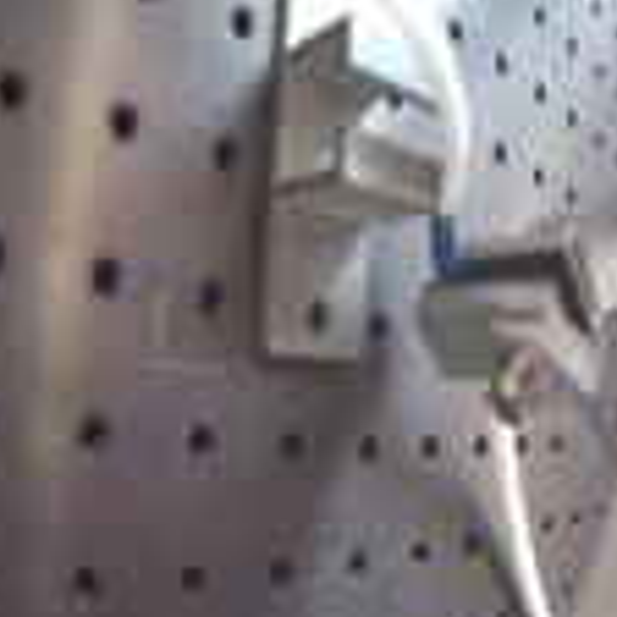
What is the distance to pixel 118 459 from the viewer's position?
0.11 m

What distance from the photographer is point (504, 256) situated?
0.12 m

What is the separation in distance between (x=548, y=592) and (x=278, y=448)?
0.14 m

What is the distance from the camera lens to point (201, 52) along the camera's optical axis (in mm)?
123

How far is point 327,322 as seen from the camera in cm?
14.1

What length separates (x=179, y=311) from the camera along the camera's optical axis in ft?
0.40

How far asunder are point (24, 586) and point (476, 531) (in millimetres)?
138

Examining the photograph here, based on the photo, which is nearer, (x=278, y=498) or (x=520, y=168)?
(x=278, y=498)

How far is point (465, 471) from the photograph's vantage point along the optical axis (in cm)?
17.6

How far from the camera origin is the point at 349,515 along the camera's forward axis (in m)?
0.15

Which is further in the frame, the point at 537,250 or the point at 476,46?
the point at 476,46

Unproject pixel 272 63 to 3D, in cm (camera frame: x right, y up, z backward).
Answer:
(-0.9, 4.4, -13.4)

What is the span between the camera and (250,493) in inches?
5.19

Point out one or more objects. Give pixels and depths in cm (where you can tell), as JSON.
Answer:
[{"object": "bracket", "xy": [344, 157], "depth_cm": 11.1}, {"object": "white cable", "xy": [520, 542]}]

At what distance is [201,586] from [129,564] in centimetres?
1.8

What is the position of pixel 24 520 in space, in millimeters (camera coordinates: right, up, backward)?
(-56, -31, -102)

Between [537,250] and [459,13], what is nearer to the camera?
[537,250]

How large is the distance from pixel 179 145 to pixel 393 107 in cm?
6.7
